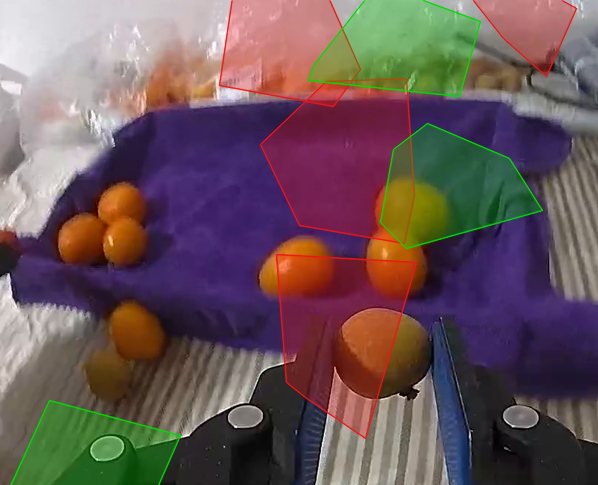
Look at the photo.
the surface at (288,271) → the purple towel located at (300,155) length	148 mm
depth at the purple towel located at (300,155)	363 mm
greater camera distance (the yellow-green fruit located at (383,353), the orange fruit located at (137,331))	the orange fruit
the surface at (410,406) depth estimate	200 mm
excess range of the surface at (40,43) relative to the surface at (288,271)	370 mm
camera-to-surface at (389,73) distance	394 mm
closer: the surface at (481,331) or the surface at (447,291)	the surface at (481,331)
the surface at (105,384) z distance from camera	227 mm
